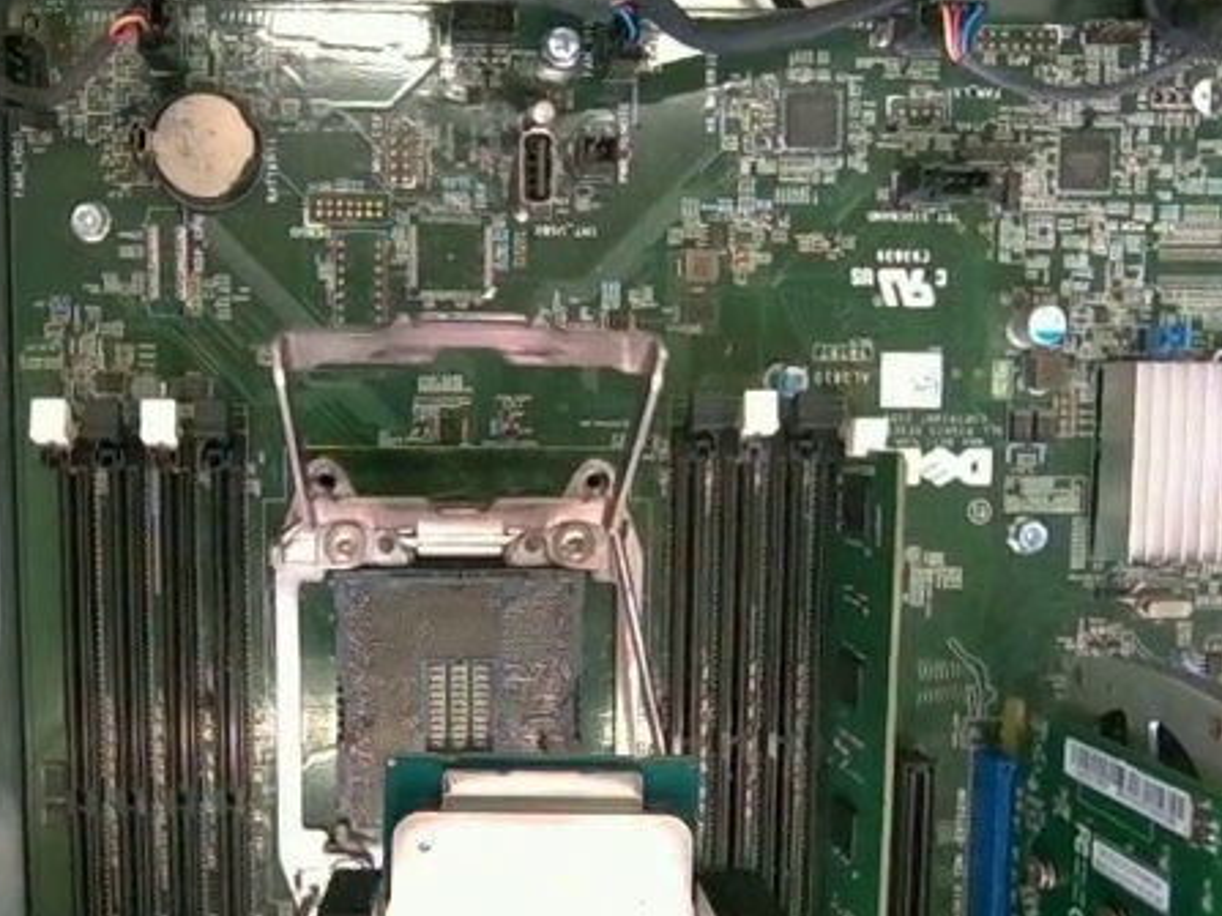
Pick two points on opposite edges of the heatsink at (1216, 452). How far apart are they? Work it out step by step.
Physical span ≈ 4.1 cm
Endpoints: (1216, 362), (1216, 561)
Span in the image = 561 - 362 = 199 px
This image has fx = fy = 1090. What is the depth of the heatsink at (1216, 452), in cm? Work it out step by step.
Distance = focal length · physical span / span in the image = 1090 · 4.1 / 199 = 22.5 cm
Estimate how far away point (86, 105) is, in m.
0.217
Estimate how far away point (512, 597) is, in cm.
22.4
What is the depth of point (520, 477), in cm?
22.6
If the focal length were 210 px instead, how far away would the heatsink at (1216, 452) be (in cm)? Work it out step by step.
Distance = focal length · physical span / span in the image = 210 · 4.1 / 199 = 4.3 cm
